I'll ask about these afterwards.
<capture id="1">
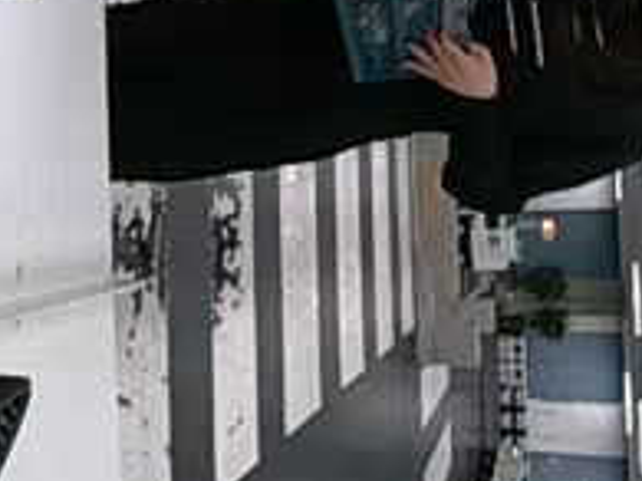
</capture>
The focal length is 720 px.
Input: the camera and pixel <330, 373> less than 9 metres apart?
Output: yes
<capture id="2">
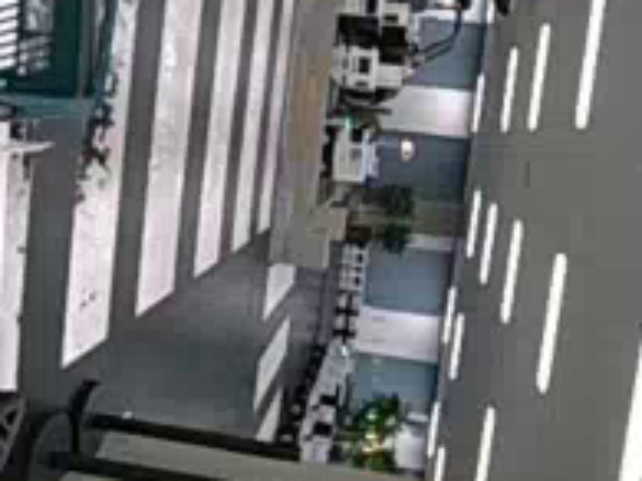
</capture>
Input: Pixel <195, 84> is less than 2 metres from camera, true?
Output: no
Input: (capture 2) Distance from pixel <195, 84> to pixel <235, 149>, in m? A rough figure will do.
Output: 1.1 metres
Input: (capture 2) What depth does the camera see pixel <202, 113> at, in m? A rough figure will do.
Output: 3.9 metres
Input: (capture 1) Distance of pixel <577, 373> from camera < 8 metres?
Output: no
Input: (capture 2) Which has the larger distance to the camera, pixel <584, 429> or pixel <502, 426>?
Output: pixel <502, 426>
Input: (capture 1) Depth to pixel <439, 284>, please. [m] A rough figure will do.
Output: 7.3 metres
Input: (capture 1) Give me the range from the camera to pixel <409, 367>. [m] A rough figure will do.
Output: 6.3 metres
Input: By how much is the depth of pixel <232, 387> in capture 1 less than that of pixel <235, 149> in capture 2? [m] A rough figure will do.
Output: 2.0 metres
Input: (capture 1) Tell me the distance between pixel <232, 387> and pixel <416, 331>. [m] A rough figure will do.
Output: 4.1 metres
